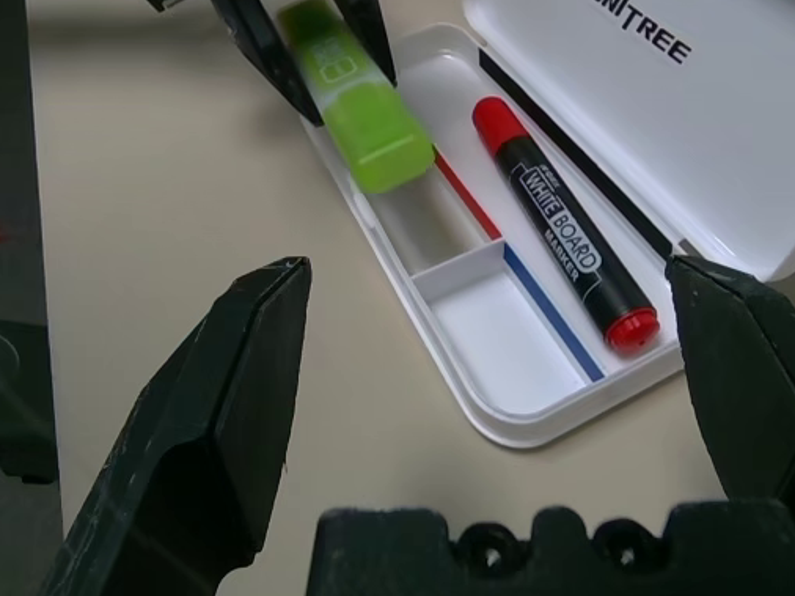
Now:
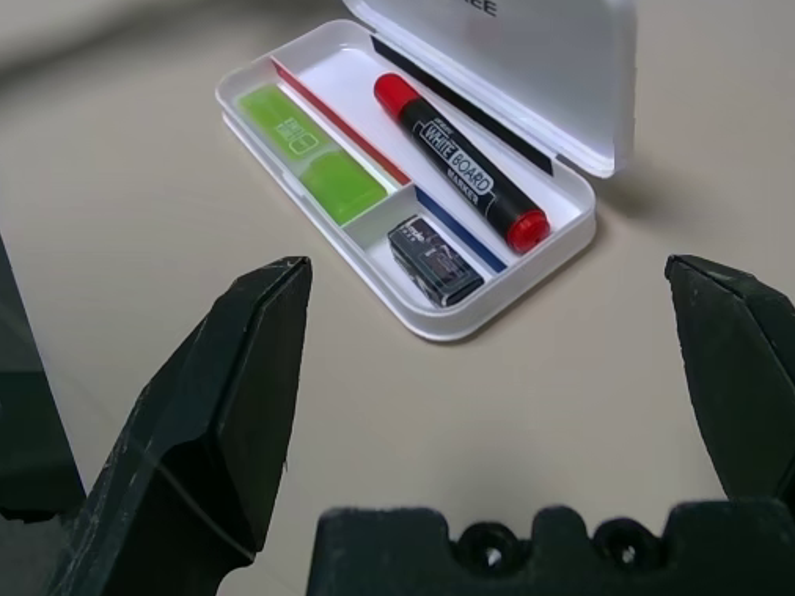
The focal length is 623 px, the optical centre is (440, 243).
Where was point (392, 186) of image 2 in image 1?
[479, 237]
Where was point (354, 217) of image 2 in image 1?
[428, 268]
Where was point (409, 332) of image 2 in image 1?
[468, 426]
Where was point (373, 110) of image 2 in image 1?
[468, 138]
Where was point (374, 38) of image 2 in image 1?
[483, 52]
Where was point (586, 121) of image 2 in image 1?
[731, 212]
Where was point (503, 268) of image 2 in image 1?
[597, 373]
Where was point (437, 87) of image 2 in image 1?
[549, 128]
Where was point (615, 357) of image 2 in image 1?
hidden
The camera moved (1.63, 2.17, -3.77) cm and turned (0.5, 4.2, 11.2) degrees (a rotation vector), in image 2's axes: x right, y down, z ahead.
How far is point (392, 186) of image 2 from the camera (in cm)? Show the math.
Match in image 1: (479, 237)
Lens distortion: small
Without the rotation = (479, 237) rotated by (-0.5, -4.2, -11.2) degrees = (432, 239)
Disparity in y = 239 - 186 = 53 px
Pixels from centre = 239 - 243 = -4 px
Depth = (focal length * move down - pixels from centre * move ahead) / disparity = (623 * 2.17 - (-4) * (-3.77)) / 53 = (1351.91 - 15.08) / 53 = 1336.83 / 53 = 25.2 cm
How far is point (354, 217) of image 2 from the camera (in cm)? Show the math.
Match in image 1: (428, 268)
Lens distortion: small
Without the rotation = (428, 268) rotated by (-0.5, -4.2, -11.2) degrees = (388, 280)
Disparity in y = 280 - 217 = 63 px
Pixels from centre = 280 - 243 = 37 px
Depth = (focal length * move down - pixels from centre * move ahead) / disparity = (623 * 2.17 - 37 * (-3.77)) / 63 = (1351.91 - (-139.49)) / 63 = 1491.4 / 63 = 23.7 cm
